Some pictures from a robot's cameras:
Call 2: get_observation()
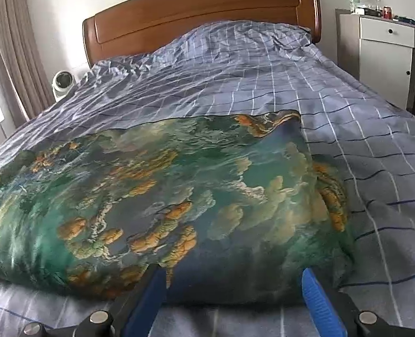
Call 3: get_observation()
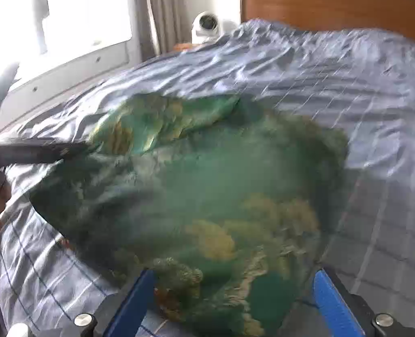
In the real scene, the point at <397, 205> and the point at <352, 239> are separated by 4 inches, point to point.
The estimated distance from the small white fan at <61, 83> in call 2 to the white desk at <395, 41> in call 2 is 102 inches.
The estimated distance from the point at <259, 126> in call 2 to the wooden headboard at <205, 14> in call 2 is 63 inches.
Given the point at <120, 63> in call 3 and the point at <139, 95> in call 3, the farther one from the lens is the point at <120, 63> in call 3.
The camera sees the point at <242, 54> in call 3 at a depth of 43 inches.
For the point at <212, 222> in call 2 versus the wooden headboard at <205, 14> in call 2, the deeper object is the wooden headboard at <205, 14> in call 2.
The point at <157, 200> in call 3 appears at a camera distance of 7 inches.
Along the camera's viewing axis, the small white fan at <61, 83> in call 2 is 75 inches out.
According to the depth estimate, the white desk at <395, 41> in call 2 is 42 inches from the camera.
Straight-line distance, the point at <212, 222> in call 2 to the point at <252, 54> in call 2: 47 inches.
